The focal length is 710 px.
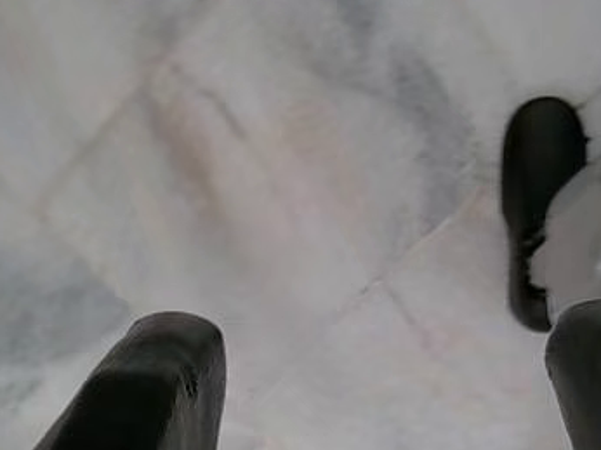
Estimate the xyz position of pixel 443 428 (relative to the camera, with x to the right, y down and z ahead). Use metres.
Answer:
(0.132, 0.186, 0.621)

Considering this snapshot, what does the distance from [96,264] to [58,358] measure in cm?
10.9

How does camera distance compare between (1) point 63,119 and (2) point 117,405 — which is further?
(1) point 63,119

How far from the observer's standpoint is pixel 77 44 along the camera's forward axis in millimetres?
658

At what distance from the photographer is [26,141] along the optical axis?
2.236 feet

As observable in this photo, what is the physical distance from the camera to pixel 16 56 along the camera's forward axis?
2.205 feet

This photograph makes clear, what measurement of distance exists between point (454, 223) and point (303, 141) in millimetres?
150

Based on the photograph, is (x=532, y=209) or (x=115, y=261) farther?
(x=115, y=261)

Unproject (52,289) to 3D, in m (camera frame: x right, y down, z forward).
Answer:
(-0.241, 0.064, 0.695)

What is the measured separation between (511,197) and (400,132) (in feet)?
0.359

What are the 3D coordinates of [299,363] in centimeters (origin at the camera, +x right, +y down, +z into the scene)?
(0.0, 13.0, 64.5)

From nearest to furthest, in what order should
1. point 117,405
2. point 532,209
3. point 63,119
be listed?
point 117,405 → point 532,209 → point 63,119

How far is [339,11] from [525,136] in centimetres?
18.8

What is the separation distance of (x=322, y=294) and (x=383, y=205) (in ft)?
0.320

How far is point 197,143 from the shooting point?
64.4 centimetres

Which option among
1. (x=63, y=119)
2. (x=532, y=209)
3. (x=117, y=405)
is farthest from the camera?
(x=63, y=119)

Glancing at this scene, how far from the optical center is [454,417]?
618 millimetres

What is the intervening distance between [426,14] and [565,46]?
4.57 inches

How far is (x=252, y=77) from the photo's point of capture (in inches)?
24.73

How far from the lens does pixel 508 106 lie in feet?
1.914

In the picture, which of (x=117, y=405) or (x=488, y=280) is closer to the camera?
(x=117, y=405)

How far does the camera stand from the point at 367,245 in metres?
0.620

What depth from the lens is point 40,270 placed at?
69.6cm
